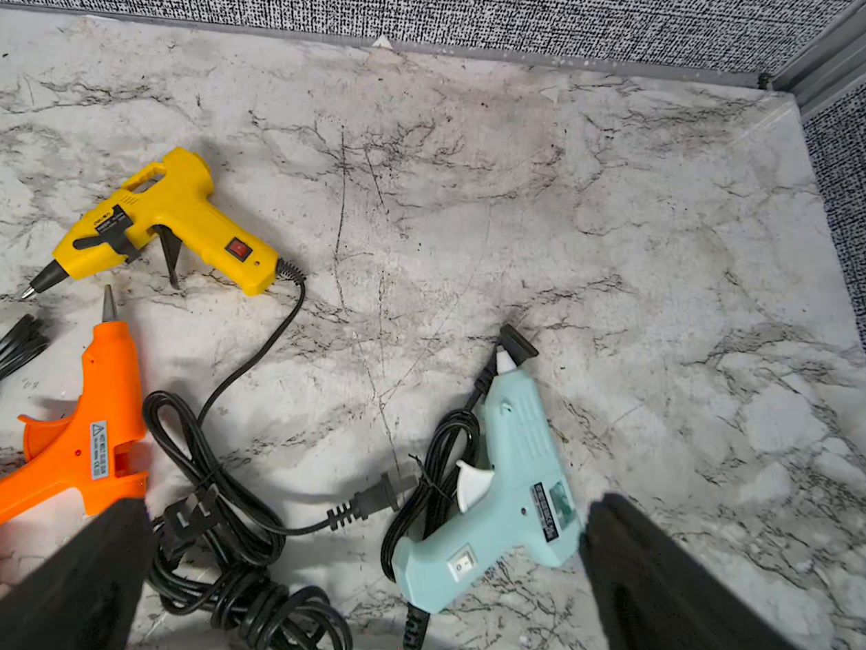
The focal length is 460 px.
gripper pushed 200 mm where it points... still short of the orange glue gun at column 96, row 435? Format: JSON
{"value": false}
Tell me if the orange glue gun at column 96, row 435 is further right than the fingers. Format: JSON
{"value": false}
